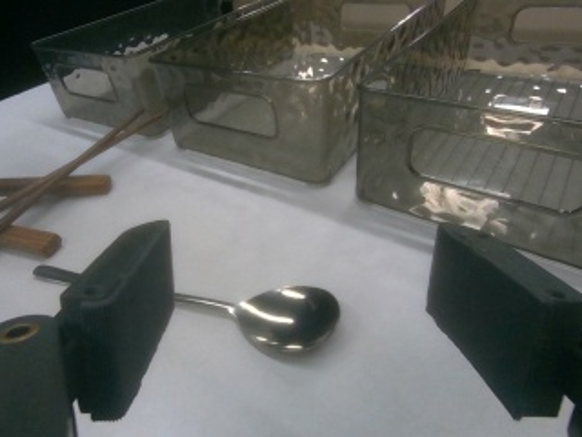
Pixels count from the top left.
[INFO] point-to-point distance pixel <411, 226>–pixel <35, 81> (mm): 658
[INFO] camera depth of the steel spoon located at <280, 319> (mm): 179
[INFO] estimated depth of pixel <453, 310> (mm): 91
